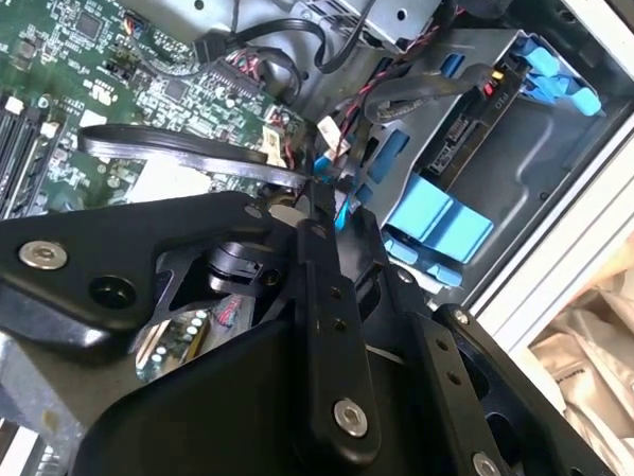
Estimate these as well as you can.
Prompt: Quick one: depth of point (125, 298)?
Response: Approximately 7.0 centimeters

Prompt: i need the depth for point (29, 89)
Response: Approximately 25.7 centimeters

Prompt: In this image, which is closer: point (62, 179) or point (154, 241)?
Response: Point (154, 241)

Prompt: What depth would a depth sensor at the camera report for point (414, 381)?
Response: Approximately 8.3 centimeters

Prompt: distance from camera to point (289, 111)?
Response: Approximately 29.8 centimeters

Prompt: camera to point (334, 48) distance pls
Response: Approximately 29.9 centimeters

